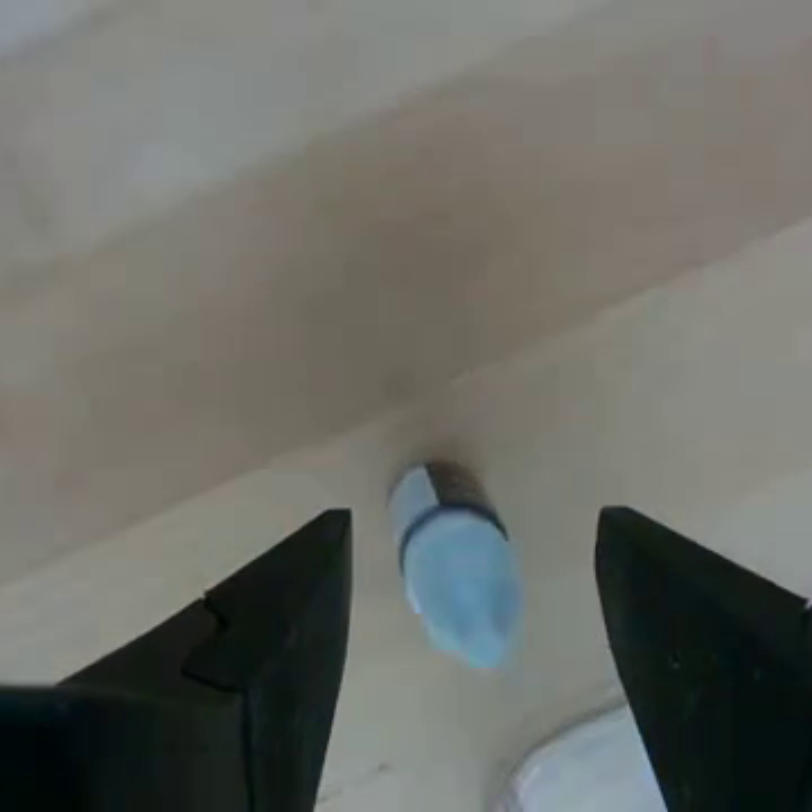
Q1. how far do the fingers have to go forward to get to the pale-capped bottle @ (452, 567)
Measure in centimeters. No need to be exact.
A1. 2

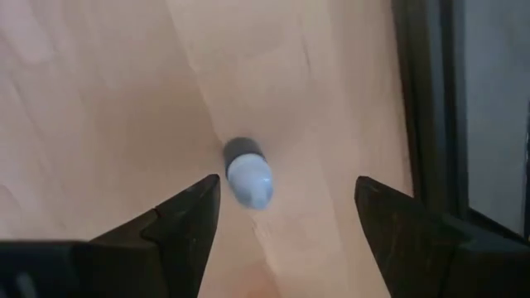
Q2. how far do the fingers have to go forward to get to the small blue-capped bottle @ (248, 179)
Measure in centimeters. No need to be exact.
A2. 1

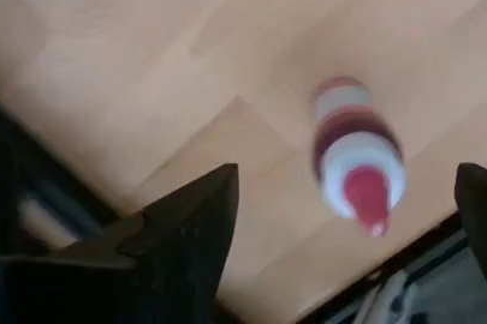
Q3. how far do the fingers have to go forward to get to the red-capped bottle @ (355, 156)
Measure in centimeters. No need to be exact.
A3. 4

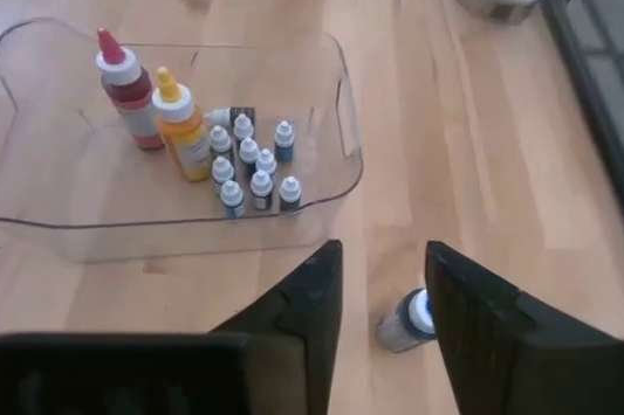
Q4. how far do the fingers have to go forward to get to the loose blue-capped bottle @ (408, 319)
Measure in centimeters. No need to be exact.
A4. 11

